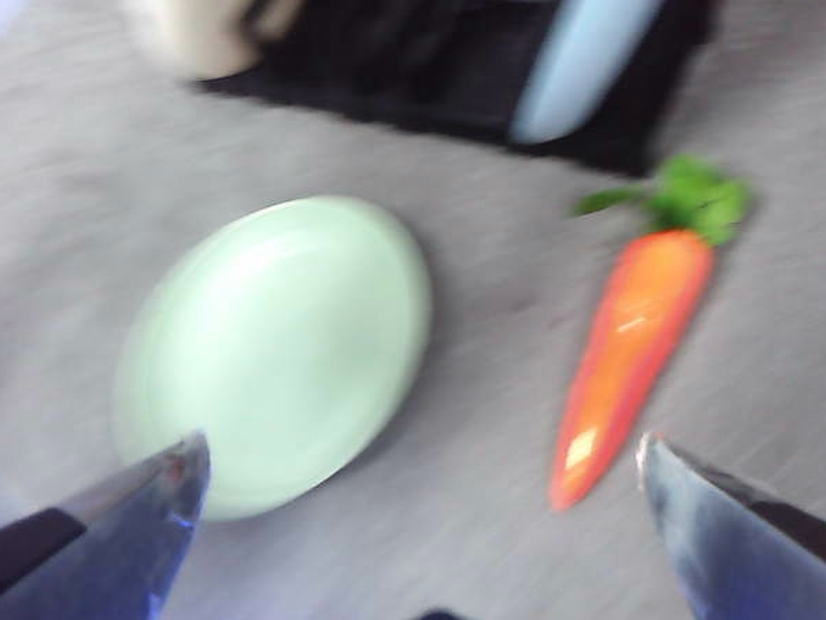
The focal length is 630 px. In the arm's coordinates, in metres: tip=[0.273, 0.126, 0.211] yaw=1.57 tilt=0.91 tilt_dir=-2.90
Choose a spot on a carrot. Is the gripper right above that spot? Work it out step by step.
Carrot: pixel (627, 353)
Spot straight below the gripper: (547, 578)
Gap right in the picture ≈ 0.051 m
Gap up in the picture ≈ 0.093 m
Picture right, in the arm's axes = (cos(yaw), sin(yaw)) = (cos(1.57), sin(1.57)) = (0.001, 1.000)
Picture up, in the arm's axes = (-sin(yaw), cos(yaw)) = (-1.000, 0.001)
Move = gap right * picture right + gap up * picture up = 0.051 * (0.001, 1.000) + 0.093 * (-1.000, 0.001) = (-0.093, 0.051) m
Target = tip + move = (0.273, 0.126) + (-0.093, 0.051) = (0.180, 0.177) m
Length of the move = sqrt((-0.093)^2 + 0.051^2) = 0.106 m
Lined up (within 0.02 m)? 0.106 >= 0.02, so no
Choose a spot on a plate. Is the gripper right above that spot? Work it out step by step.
Plate: pixel (273, 348)
Spot straight below the gripper: (547, 578)
Gap right in the picture ≈ -0.164 m
Gap up in the picture ≈ 0.143 m
Picture right, in the arm's axes = (cos(yaw), sin(yaw)) = (cos(1.57), sin(1.57)) = (0.001, 1.000)
Picture up, in the arm's axes = (-sin(yaw), cos(yaw)) = (-1.000, 0.001)
Move = gap right * picture right + gap up * picture up = -0.164 * (0.001, 1.000) + 0.143 * (-1.000, 0.001) = (-0.143, -0.164) m
Target = tip + move = (0.273, 0.126) + (-0.143, -0.164) = (0.130, -0.038) m
Length of the move = sqrt((-0.143)^2 + (-0.164)^2) = 0.218 m
Lined up (within 0.02 m)? 0.218 >= 0.02, so no
